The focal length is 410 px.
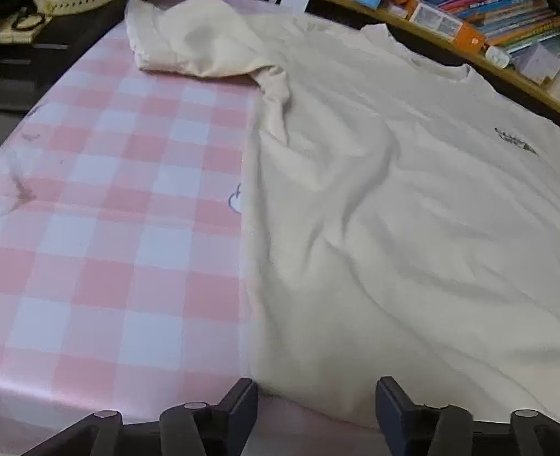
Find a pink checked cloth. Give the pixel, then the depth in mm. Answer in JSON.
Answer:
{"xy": [86, 216], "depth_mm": 198}

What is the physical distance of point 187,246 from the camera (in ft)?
0.662

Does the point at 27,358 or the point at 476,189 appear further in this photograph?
the point at 476,189

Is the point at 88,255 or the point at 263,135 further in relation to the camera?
the point at 263,135

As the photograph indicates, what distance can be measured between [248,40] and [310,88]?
0.274 ft

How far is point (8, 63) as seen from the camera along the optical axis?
31.0 cm

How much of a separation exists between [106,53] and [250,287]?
26.9 centimetres

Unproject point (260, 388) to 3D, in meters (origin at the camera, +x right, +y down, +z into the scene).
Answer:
(-0.009, 0.065, 0.160)

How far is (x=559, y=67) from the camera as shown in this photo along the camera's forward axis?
25.07 inches

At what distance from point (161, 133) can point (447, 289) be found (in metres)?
0.207

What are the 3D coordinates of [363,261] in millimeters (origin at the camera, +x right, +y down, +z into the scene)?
(46, 18, 226)

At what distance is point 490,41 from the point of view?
644 mm

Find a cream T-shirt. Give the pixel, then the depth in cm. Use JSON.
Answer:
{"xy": [400, 238], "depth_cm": 25.5}

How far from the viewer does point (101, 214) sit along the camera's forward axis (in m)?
0.202

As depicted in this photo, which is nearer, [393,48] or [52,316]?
[52,316]

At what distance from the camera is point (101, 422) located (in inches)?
3.32

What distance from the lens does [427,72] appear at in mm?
521

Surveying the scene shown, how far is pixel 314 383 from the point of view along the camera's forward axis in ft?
0.548

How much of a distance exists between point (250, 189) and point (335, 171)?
0.229 feet
